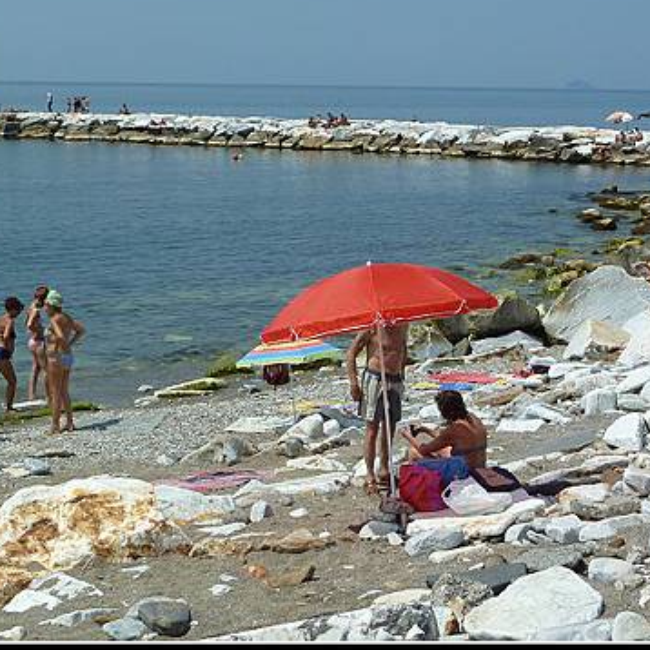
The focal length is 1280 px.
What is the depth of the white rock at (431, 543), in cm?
708.2
